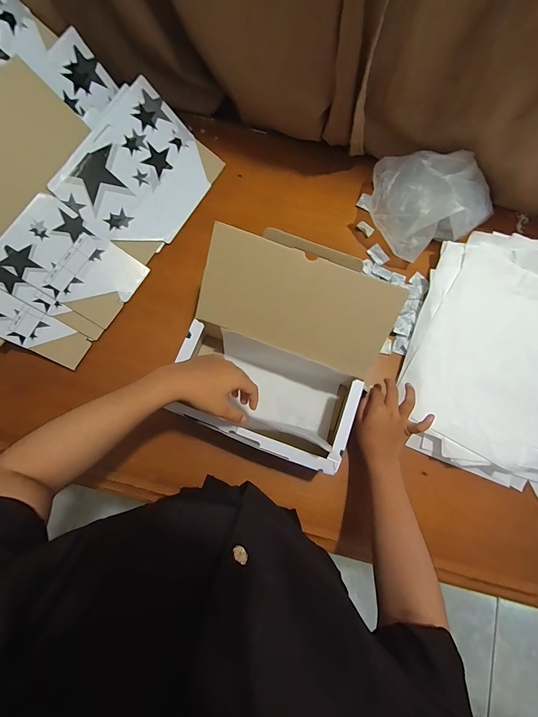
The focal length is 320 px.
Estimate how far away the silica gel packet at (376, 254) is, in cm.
64.1
